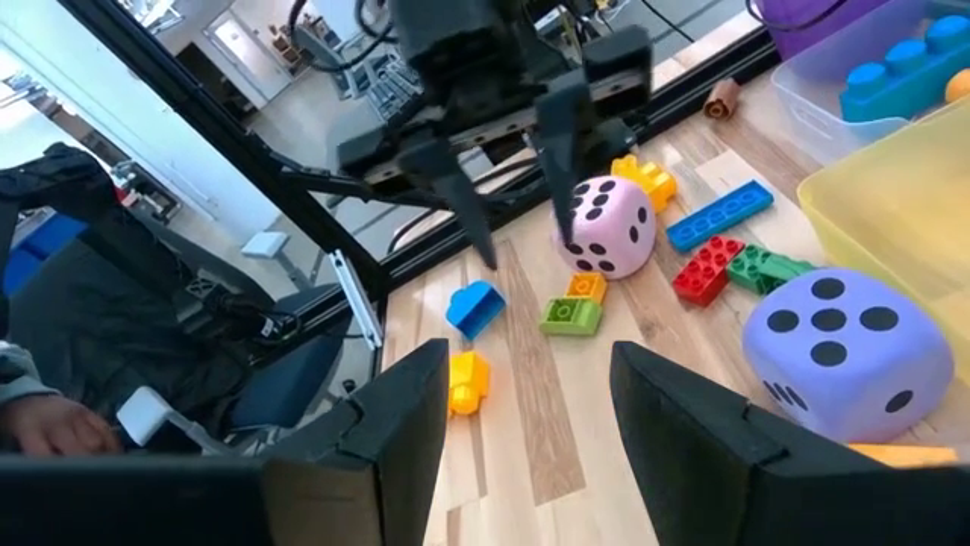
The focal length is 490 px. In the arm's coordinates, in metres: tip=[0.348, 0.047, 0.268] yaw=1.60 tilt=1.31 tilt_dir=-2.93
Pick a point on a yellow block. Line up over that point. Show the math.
Yellow block: pixel (470, 370)
Going straight down, the gripper lands: below the picture
Offset right in the picture ≈ -0.188 m
Offset up in the picture ≈ 0.255 m
Picture right, in the arm's axes = (cos(yaw), sin(yaw)) = (cos(1.60), sin(1.60)) = (-0.029, 1.000)
Picture up, in the arm's axes = (-sin(yaw), cos(yaw)) = (-1.000, -0.029)
Move = offset right * picture right + offset up * picture up = -0.188 * (-0.029, 1.000) + 0.255 * (-1.000, -0.029) = (-0.250, -0.195) m
New position = tip + move = (0.348, 0.047) + (-0.250, -0.195) = (0.098, -0.148) m
Distance to move = sqrt((-0.250)^2 + (-0.195)^2) = 0.317 m
Lined up to begin with (within 0.02 m)? 0.317 >= 0.02, so no
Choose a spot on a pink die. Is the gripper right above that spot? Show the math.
Pink die: pixel (614, 219)
Going straight down, the gripper lands: below the picture
Offset right in the picture ≈ 0.001 m
Offset up in the picture ≈ 0.326 m
Picture right, in the arm's axes = (cos(yaw), sin(yaw)) = (cos(1.60), sin(1.60)) = (-0.029, 1.000)
Picture up, in the arm's axes = (-sin(yaw), cos(yaw)) = (-1.000, -0.029)
Move = offset right * picture right + offset up * picture up = 0.001 * (-0.029, 1.000) + 0.326 * (-1.000, -0.029) = (-0.326, -0.008) m
New position = tip + move = (0.348, 0.047) + (-0.326, -0.008) = (0.022, 0.039) m
Distance to move = sqrt((-0.326)^2 + (-0.008)^2) = 0.326 m
Lined up (within 0.02 m)? 0.326 >= 0.02, so no
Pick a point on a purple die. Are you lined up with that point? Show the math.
Purple die: pixel (846, 349)
Going straight down, the gripper lands: below the picture
Offset right in the picture ≈ 0.094 m
Offset up in the picture ≈ 0.111 m
Picture right, in the arm's axes = (cos(yaw), sin(yaw)) = (cos(1.60), sin(1.60)) = (-0.029, 1.000)
Picture up, in the arm's axes = (-sin(yaw), cos(yaw)) = (-1.000, -0.029)
Move = offset right * picture right + offset up * picture up = 0.094 * (-0.029, 1.000) + 0.111 * (-1.000, -0.029) = (-0.114, 0.091) m
New position = tip + move = (0.348, 0.047) + (-0.114, 0.091) = (0.234, 0.138) m
Distance to move = sqrt((-0.114)^2 + 0.091^2) = 0.146 m
Lined up (within 0.02 m)? 0.146 >= 0.02, so no
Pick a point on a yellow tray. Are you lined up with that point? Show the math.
Yellow tray: pixel (887, 199)
Going straight down, the gripper lands: below the picture
Offset right in the picture ≈ 0.195 m
Offset up in the picture ≈ 0.264 m
Picture right, in the arm's axes = (cos(yaw), sin(yaw)) = (cos(1.60), sin(1.60)) = (-0.029, 1.000)
Picture up, in the arm's axes = (-sin(yaw), cos(yaw)) = (-1.000, -0.029)
Move = offset right * picture right + offset up * picture up = 0.195 * (-0.029, 1.000) + 0.264 * (-1.000, -0.029) = (-0.270, 0.187) m
New position = tip + move = (0.348, 0.047) + (-0.270, 0.187) = (0.078, 0.234) m
Distance to move = sqrt((-0.270)^2 + 0.187^2) = 0.328 m
Lined up (within 0.02 m)? 0.328 >= 0.02, so no
